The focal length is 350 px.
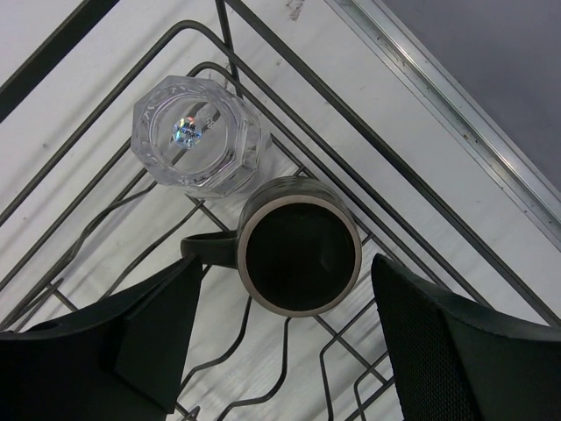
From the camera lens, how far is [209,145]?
0.144 metres

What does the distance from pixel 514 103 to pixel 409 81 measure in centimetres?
7.1

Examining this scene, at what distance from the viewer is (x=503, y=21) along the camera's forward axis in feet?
0.648

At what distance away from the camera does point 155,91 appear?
0.450 feet

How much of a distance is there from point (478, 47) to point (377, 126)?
8.3cm

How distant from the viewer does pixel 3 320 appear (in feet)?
0.814

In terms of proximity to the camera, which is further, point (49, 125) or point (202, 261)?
point (49, 125)

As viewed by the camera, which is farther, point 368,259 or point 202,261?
point 368,259

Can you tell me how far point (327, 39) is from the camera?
9.03 inches

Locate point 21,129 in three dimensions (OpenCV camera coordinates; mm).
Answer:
(-188, -61, 241)

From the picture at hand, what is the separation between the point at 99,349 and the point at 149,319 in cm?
2.5

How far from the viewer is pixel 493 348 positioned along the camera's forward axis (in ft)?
0.199

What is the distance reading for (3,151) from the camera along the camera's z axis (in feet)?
0.795

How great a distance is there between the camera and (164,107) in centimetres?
13.8

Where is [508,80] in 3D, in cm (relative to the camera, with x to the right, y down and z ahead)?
(14.5, -8.9, 22.3)

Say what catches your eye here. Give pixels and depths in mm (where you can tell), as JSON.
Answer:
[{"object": "clear glass", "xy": [197, 141]}, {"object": "dark mug", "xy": [298, 254], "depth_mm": 139}]

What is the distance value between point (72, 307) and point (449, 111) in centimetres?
30.6

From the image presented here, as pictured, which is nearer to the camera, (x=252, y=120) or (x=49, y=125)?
(x=252, y=120)
